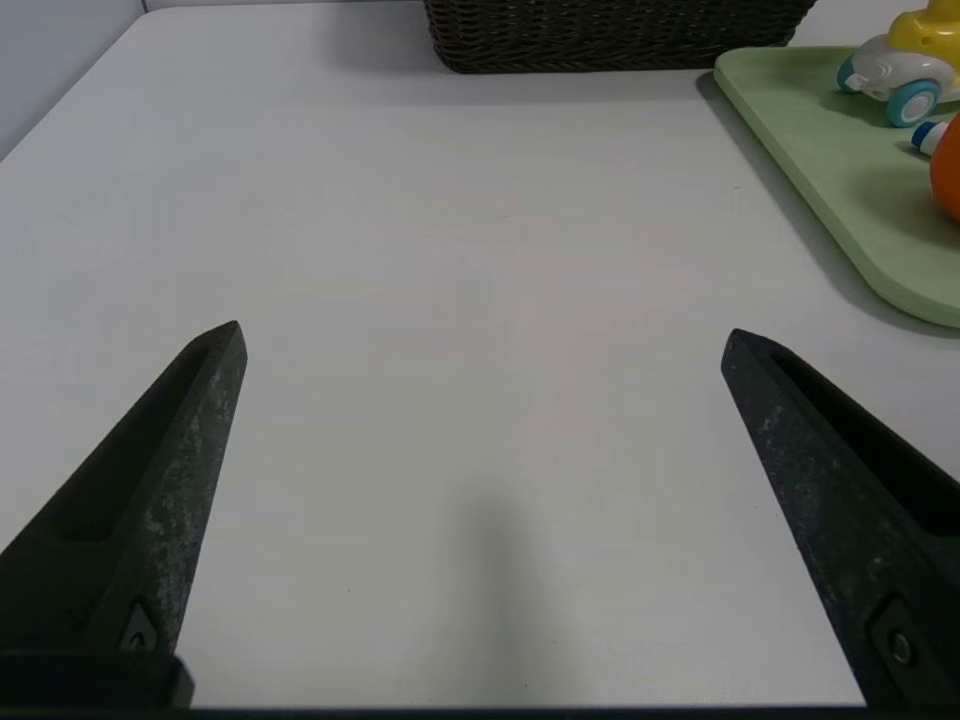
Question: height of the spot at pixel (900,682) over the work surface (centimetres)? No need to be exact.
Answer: 9 cm.

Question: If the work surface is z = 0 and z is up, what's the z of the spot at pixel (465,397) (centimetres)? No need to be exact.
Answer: 0 cm.

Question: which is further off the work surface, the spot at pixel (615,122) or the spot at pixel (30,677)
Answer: The spot at pixel (30,677).

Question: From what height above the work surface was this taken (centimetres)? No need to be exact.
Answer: 17 cm.

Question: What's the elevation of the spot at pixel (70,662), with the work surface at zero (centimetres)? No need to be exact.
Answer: 11 cm.

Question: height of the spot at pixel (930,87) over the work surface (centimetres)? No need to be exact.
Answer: 2 cm.

